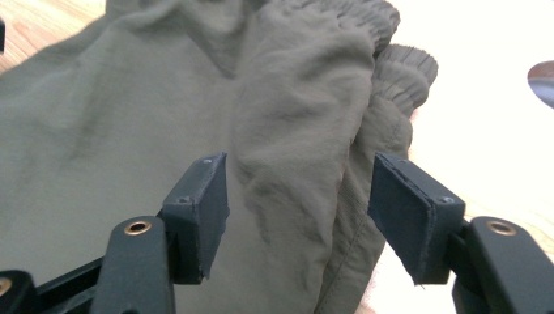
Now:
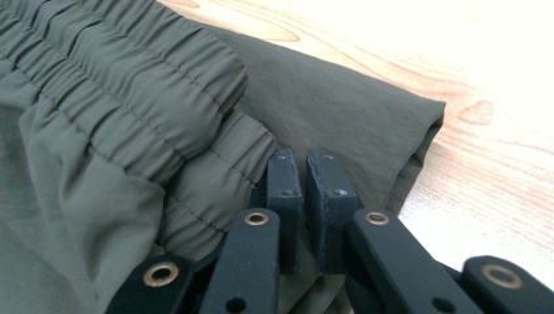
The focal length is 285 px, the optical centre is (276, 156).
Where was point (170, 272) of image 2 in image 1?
on the gripper
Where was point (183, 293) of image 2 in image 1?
on the gripper
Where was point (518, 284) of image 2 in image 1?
on the gripper
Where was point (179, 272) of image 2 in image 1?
on the gripper
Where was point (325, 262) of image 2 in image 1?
on the gripper
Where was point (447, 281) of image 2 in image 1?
on the gripper
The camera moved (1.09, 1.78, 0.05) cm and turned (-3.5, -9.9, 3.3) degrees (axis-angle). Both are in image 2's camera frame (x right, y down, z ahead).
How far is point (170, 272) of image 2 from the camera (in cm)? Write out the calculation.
Match in image 1: it moves with the camera, so can't triangulate
Depth by eye ≈ 5.7 cm
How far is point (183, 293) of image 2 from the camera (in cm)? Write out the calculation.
Match in image 1: it moves with the camera, so can't triangulate
Depth by eye ≈ 5.1 cm
